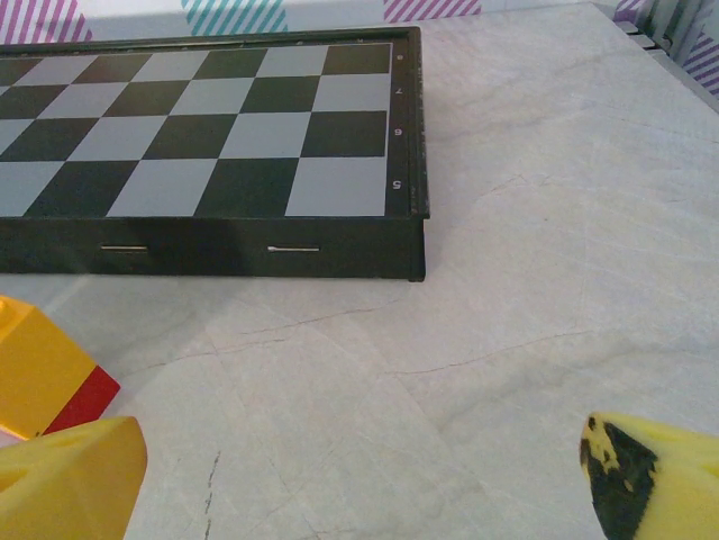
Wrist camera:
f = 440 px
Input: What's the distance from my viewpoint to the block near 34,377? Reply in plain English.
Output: About 144 millimeters from the camera.
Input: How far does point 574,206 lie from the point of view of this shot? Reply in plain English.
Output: That's 231 millimeters.
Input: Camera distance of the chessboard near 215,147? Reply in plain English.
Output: Depth: 217 millimeters.
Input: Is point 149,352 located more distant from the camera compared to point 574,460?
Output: Yes
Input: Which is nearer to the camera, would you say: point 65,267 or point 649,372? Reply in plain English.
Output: That would be point 649,372.
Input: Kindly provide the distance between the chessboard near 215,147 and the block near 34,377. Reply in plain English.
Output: approx 126 millimeters
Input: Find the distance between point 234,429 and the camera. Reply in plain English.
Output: Looks like 166 millimeters.
